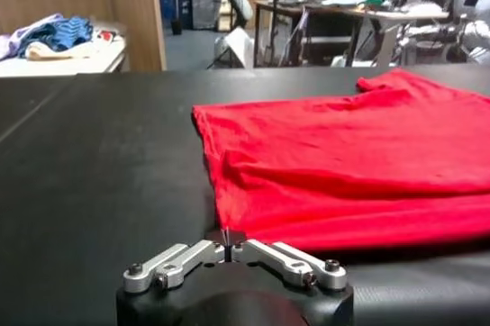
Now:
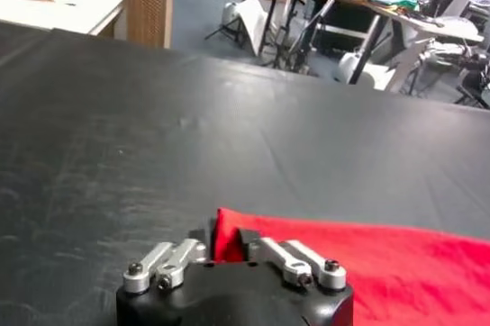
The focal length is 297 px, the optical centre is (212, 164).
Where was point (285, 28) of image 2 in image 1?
[270, 46]
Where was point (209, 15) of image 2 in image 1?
[202, 53]
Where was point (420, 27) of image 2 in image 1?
[387, 17]
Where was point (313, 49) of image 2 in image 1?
[305, 62]
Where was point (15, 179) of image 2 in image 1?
[77, 151]
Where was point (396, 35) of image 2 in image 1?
[377, 31]
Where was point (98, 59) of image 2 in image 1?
[114, 86]
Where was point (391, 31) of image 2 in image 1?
[372, 30]
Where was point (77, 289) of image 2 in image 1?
[126, 190]
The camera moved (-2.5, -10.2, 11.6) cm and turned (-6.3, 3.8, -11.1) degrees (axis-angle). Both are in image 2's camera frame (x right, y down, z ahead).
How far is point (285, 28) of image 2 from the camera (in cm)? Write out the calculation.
In image 1: (270, 46)
Lens distortion: small
With the camera's turn undone = (270, 46) rotated by (6.3, -3.8, 11.1) degrees = (278, 21)
Shift in x = 278 - 285 = -7 px, too small to triangulate
Estimated depth ≈ 210.3 cm
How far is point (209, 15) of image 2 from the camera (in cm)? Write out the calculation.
In image 1: (202, 53)
Lens distortion: small
With the camera's turn undone = (202, 53) rotated by (6.3, -3.8, 11.1) degrees = (207, 12)
Shift in y = 12 - 15 = -3 px, too small to triangulate
Estimated depth ≈ 404.2 cm
